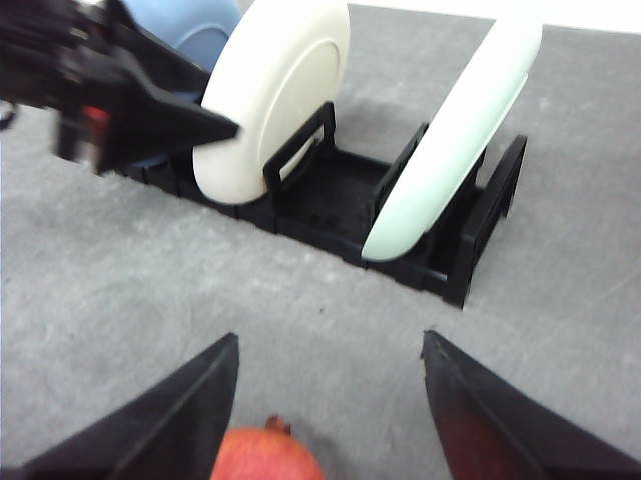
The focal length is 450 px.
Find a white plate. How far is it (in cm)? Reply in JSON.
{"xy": [484, 94], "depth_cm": 22.6}
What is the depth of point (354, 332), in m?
0.341
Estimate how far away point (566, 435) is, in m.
0.074
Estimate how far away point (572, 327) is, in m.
0.322
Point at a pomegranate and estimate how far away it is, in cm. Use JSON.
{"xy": [254, 454], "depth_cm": 24.0}
